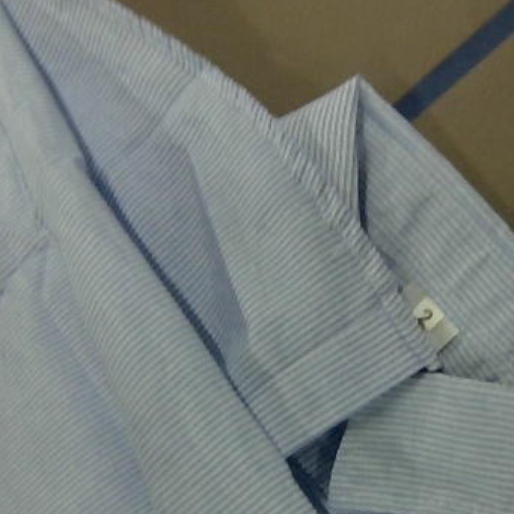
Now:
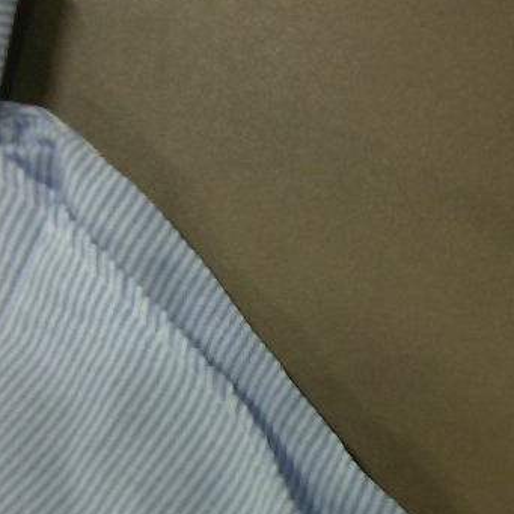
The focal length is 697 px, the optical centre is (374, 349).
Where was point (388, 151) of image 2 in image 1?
out of view
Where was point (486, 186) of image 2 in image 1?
out of view
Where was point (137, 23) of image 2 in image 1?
out of view
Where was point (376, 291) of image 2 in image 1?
out of view
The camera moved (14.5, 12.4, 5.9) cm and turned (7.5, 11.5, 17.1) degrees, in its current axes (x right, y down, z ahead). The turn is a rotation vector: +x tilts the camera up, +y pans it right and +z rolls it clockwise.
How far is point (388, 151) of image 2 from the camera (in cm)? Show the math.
In image 1: out of view, so can't triangulate
Estimated depth ≈ 15.9 cm
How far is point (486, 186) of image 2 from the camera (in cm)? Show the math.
In image 1: out of view, so can't triangulate
Estimated depth ≈ 15.6 cm
